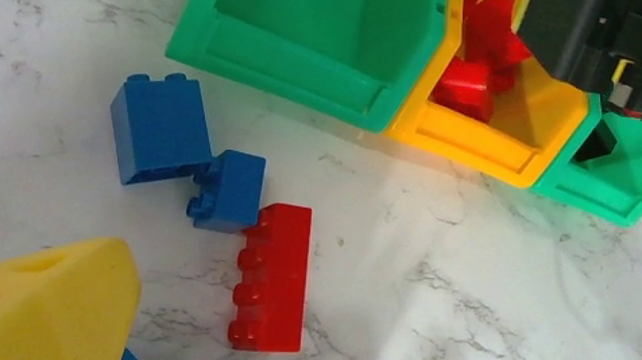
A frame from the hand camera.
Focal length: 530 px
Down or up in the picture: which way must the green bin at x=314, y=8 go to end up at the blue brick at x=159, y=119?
down
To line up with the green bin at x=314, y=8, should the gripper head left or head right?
left
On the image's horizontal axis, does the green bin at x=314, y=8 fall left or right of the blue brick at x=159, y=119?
right
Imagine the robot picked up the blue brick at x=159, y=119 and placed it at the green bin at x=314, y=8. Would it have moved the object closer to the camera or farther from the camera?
farther
